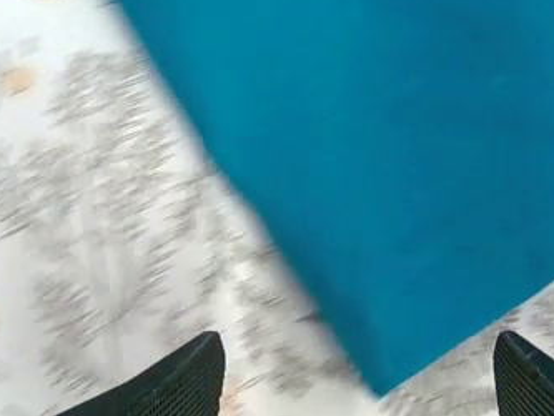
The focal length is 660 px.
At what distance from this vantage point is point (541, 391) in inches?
4.10

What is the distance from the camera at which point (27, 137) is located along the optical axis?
0.260 meters

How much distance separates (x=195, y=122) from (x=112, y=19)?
0.175 ft

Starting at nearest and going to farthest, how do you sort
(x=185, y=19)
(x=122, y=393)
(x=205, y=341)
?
(x=122, y=393) < (x=205, y=341) < (x=185, y=19)

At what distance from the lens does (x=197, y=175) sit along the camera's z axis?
10.41 inches

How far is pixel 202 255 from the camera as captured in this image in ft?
0.861

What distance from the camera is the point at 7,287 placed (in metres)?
0.256

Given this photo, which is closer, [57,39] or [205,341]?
[205,341]

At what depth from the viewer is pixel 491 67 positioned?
25.8cm

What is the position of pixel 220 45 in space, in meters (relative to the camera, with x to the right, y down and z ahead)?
(-0.020, -0.060, 0.253)

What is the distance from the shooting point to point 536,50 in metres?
0.257

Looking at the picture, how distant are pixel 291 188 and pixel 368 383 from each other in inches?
3.21

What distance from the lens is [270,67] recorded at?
0.837ft

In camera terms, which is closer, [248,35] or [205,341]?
[205,341]

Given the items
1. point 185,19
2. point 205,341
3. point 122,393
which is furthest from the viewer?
point 185,19

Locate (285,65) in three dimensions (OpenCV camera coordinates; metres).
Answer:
(0.004, -0.054, 0.256)

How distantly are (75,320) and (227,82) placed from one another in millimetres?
107

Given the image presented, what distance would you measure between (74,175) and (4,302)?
5.4 cm

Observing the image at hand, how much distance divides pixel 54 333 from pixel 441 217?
15.6 centimetres

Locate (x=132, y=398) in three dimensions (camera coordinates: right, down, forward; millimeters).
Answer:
(-22, 30, 104)

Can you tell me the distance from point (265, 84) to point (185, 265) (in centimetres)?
7.6

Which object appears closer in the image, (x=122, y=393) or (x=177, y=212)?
(x=122, y=393)

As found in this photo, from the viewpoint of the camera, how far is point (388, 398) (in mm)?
265
